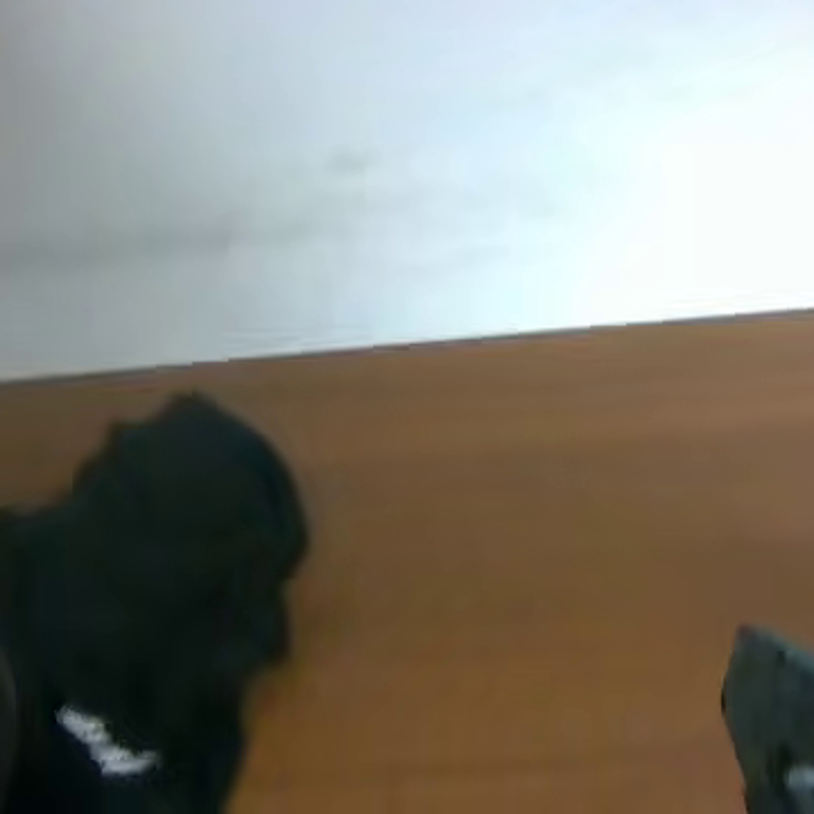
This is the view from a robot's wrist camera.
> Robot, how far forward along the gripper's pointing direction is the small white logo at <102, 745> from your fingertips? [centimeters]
15.5
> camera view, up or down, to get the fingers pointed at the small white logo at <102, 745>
down
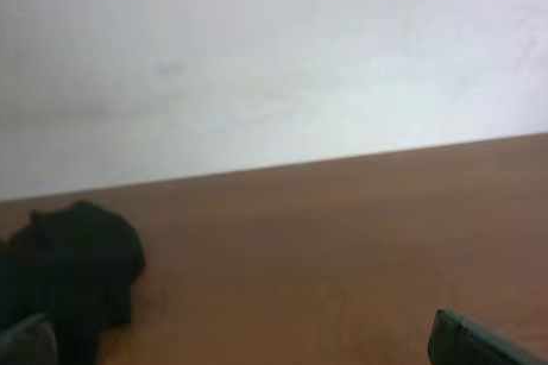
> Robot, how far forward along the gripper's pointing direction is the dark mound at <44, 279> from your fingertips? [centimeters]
17.9
